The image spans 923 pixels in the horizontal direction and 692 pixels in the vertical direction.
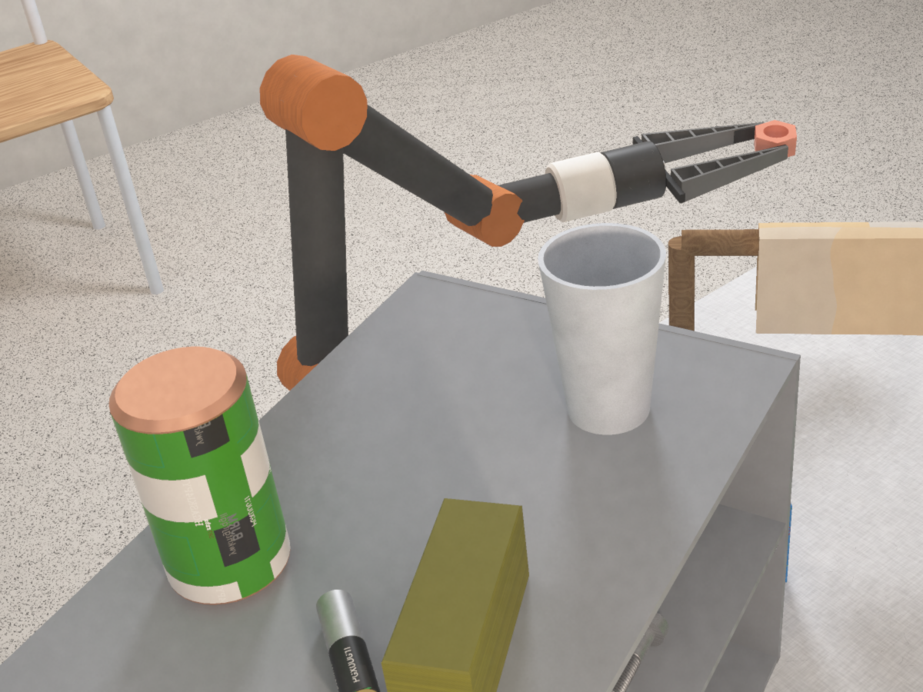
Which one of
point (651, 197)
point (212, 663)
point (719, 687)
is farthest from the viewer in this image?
point (651, 197)

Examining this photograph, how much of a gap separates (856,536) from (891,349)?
0.27 m

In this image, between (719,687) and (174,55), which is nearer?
(719,687)

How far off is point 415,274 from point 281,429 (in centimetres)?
18.3

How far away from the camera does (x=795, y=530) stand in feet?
3.31

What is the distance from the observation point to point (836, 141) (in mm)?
2860

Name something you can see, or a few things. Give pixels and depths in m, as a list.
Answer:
- cup (604, 321): 0.648 m
- can (202, 473): 0.573 m

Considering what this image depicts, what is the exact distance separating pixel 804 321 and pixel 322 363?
41.9 cm

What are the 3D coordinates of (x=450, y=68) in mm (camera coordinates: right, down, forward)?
(-32, -789, 3462)

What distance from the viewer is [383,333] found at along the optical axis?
32.06 inches

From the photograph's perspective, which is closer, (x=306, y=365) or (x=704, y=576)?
(x=704, y=576)

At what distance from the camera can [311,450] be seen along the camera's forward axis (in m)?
0.72

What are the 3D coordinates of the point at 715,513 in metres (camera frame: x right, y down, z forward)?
(0.174, 0.115, 0.835)

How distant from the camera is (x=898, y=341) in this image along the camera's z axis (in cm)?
120.6

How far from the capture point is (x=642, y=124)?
9.969 feet

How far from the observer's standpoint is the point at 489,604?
54.1 centimetres

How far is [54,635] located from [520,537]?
24.4 cm

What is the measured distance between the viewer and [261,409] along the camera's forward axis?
224.1 centimetres
